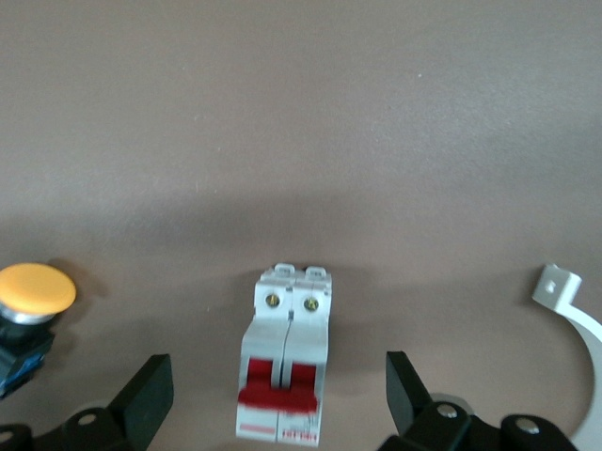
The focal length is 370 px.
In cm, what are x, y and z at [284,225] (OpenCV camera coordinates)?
(-1.1, -0.1, 20.6)

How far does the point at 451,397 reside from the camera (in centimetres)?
20.6

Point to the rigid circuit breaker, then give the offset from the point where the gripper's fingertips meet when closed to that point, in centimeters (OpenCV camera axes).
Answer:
[284,361], offset (0.3, -0.5, -1.6)

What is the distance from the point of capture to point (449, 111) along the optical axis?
0.626 ft

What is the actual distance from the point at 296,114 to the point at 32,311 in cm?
17.5

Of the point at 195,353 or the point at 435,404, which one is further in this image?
the point at 195,353

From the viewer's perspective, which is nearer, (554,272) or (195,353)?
(554,272)

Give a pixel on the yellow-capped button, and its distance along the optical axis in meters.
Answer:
(30, 301), 0.190 meters

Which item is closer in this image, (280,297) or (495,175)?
(280,297)

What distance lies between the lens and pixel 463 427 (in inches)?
3.79

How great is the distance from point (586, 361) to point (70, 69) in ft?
1.092

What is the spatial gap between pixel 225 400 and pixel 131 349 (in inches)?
2.60

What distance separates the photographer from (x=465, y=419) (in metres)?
0.099

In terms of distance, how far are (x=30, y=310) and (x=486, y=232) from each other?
247 millimetres

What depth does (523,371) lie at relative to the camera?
0.672ft

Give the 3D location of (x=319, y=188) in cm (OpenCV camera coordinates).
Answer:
(0.9, -2.1, 20.2)

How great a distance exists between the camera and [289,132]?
0.653 ft

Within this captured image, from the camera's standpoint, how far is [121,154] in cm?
20.8

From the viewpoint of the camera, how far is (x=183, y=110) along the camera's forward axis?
0.663 ft
